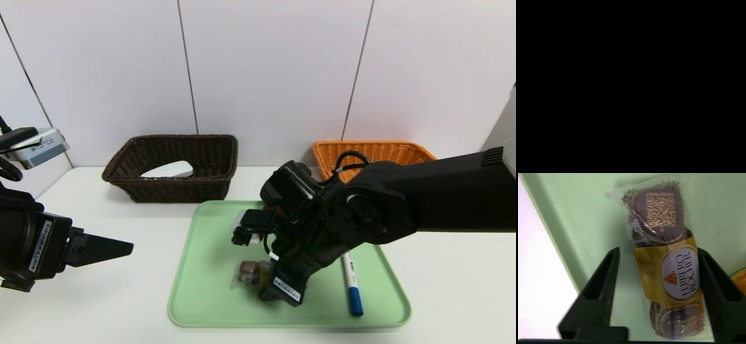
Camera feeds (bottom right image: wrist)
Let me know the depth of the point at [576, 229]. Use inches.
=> 5.1 in
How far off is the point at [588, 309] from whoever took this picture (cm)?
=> 7.6 cm
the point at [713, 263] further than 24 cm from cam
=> No
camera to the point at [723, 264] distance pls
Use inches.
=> 5.0 in
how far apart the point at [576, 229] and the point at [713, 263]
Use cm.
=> 10.7 cm
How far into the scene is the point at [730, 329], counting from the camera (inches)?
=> 2.6 in
